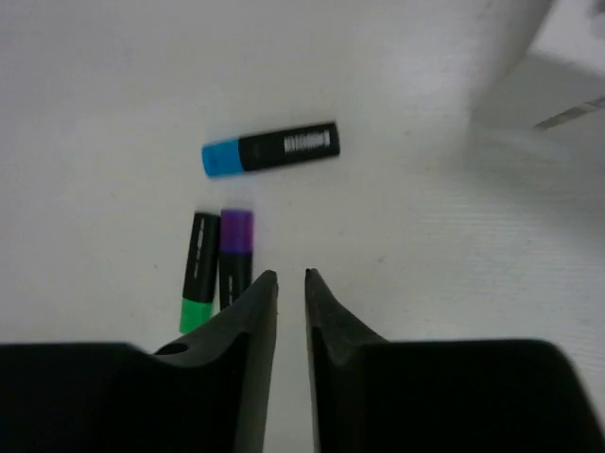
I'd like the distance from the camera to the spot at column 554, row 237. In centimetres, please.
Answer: 23.2 cm.
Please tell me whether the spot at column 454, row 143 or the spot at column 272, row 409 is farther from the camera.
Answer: The spot at column 272, row 409.
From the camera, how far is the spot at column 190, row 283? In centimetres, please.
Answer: 30.1 cm.
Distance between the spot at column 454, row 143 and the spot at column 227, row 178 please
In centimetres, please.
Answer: 16.7 cm.
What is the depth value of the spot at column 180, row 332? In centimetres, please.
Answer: 32.7 cm.
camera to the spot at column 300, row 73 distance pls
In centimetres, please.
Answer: 26.6 cm.
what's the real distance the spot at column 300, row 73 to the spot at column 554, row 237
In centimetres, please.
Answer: 20.1 cm.
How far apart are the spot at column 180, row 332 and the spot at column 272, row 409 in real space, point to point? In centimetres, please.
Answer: 10.3 cm.
